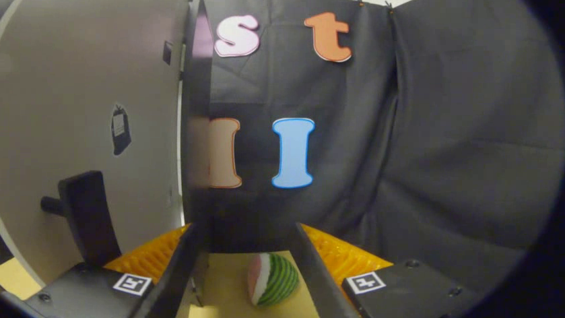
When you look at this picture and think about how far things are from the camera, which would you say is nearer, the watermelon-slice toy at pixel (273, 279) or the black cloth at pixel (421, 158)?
the watermelon-slice toy
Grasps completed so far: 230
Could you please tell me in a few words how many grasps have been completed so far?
230 grasps
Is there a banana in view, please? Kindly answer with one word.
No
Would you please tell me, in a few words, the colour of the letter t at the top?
It is orange.
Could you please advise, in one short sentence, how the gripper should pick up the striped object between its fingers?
Close the fingers gently around its sides so it isn't squashed.
